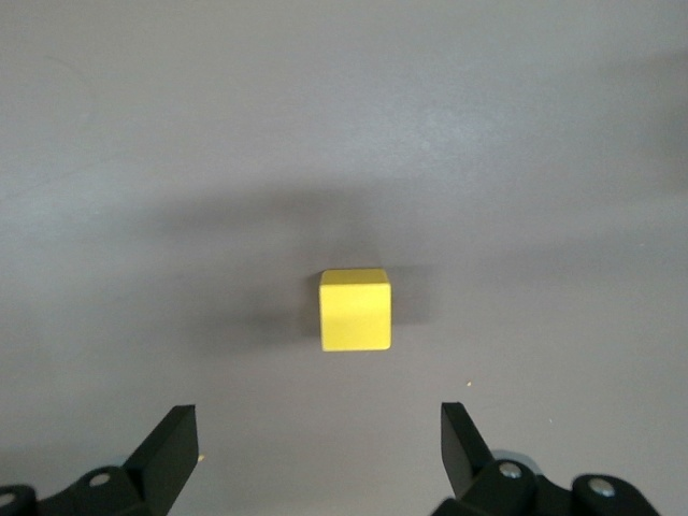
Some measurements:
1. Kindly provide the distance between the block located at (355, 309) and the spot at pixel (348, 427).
~134 millimeters
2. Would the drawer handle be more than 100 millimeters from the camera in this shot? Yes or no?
I don't see the drawer handle anywhere in the frame.
